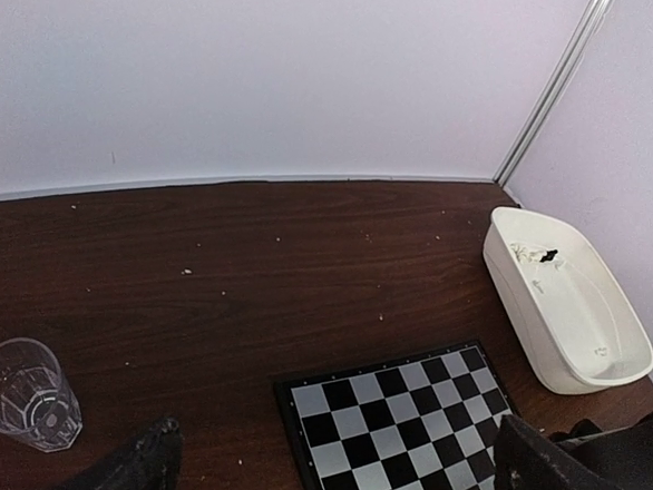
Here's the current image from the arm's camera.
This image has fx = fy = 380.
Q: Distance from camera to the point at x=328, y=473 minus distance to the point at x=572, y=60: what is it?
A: About -35.8 cm.
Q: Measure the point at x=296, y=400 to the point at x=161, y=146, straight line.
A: Close to 42.1 cm.
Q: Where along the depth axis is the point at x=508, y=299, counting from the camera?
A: Roughly 52.4 cm.
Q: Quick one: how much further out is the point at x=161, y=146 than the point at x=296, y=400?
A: That's about 17.9 cm.
